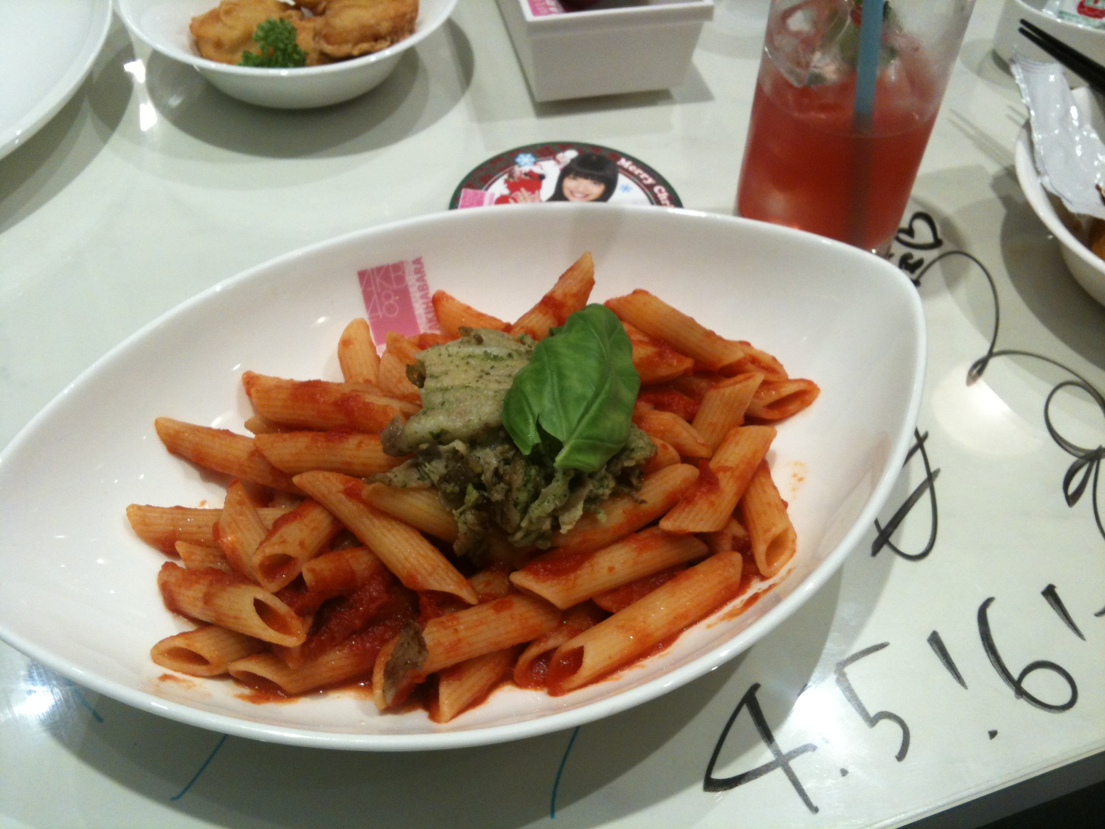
the basil leaf, width
Use a full sentence.
The true width of the basil leaf is 1.2 inches.
camera to the penne pasta at [492, 486] distance pls
Use a full sentence.
The estimated depth of the penne pasta at [492, 486] from the camera is 10.0 inches.
I need the width of the red drink. Use a full sentence.
The true width of the red drink is 3.1 inches.
what length is the penne pasta at [492, 486]
Use a full sentence.
The span of the penne pasta at [492, 486] along its longest direction is 7.4 inches.
how far away is the red drink from the camera in this shot
Use a full sentence.
Relative to the camera, the red drink sits at a depth of 13.3 inches.
